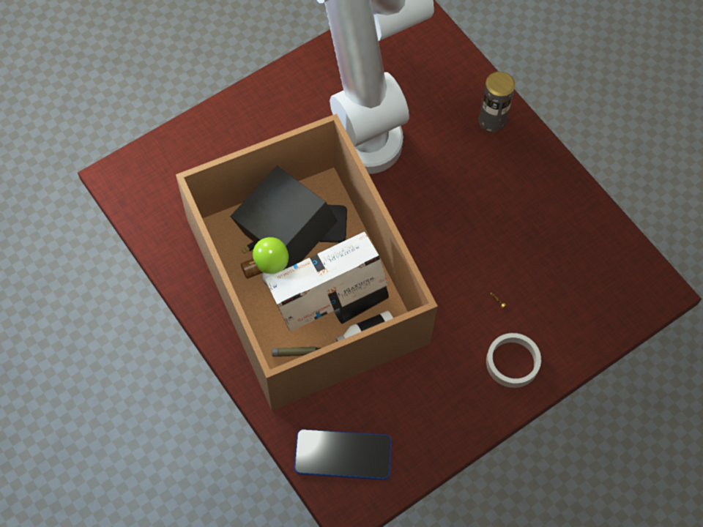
From the camera's viewpoint, the farther of point (14, 525) and the box near (327, 281) is point (14, 525).
Measured in 3D, the distance from the box near (327, 281) to the marker near (293, 351) is 0.17 metres.
Point (370, 132) sits 2.09 metres from the camera.
Measured from the camera, the marker near (293, 351) is 2.04 metres away.
Point (271, 202) lies at a distance from point (627, 60) of about 1.52 metres.
The distance separating point (359, 31) and point (14, 525) is roughly 1.42 metres.
The direct distance between point (401, 1) and point (370, 132) works out to 0.23 metres.
